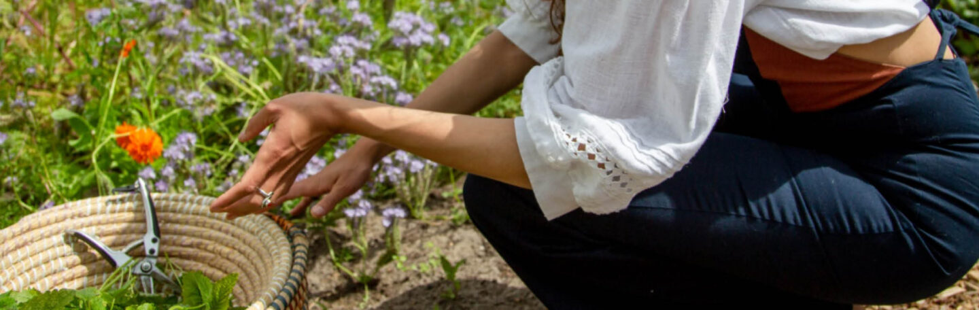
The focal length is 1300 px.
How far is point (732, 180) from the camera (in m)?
1.409
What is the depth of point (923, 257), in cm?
137.8
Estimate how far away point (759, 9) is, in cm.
132.6
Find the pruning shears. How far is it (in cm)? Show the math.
Location: (147, 243)
Edge pixels: (115, 189), (153, 292)
Size in the image = √((153 − 115)² + (292 − 189)²) = 110 px
Actual size ≈ 14.0 cm
Distance = focal length × actual size ÷ size in the image = 1300 × 14.0 ÷ 110 = 165.5 cm
